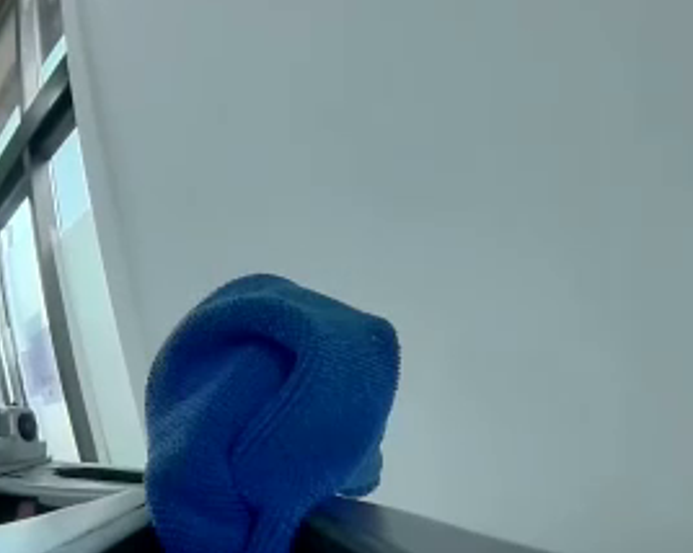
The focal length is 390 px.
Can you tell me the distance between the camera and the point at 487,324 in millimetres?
566

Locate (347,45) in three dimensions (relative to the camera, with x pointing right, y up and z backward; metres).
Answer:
(0.019, 0.393, -0.632)

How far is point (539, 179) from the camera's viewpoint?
53.7 centimetres

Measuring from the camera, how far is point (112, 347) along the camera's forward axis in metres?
1.364

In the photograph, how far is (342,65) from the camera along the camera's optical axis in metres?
0.637

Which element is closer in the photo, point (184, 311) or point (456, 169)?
point (456, 169)

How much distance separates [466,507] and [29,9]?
3214 millimetres

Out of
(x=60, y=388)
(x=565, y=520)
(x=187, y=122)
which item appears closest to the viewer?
(x=565, y=520)

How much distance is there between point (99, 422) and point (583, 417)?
5.723 ft

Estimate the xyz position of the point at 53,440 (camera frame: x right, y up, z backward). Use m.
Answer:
(-1.536, -0.902, -1.594)

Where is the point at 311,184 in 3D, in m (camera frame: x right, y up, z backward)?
(-0.056, 0.157, -0.666)

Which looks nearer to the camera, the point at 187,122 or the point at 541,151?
the point at 541,151

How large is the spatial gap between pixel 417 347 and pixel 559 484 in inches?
11.45

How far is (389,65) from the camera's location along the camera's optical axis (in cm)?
60.8

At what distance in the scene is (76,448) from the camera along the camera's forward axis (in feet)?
4.568

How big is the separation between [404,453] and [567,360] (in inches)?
10.98

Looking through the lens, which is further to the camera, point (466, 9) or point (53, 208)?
point (53, 208)

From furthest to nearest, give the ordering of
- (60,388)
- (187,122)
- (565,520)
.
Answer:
(60,388) > (187,122) > (565,520)

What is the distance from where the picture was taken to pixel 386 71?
1.998 feet

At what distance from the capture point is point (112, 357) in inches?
54.05

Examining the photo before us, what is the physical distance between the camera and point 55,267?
1524 mm

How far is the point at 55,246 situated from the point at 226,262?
1.419 m

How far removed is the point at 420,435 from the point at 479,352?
0.520 feet
